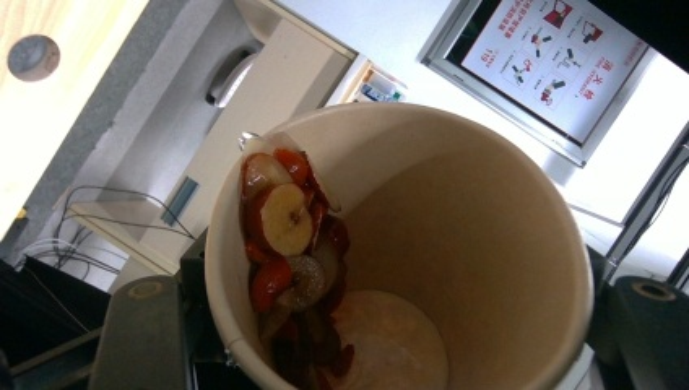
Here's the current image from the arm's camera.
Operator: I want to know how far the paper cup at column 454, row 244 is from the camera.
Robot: 0.12 m
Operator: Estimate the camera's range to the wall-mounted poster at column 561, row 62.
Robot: 1.38 m
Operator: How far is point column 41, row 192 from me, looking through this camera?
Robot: 1.29 m
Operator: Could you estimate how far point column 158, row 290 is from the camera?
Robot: 0.07 m
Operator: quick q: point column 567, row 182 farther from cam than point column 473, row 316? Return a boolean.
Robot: true
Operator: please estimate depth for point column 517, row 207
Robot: 0.09 m
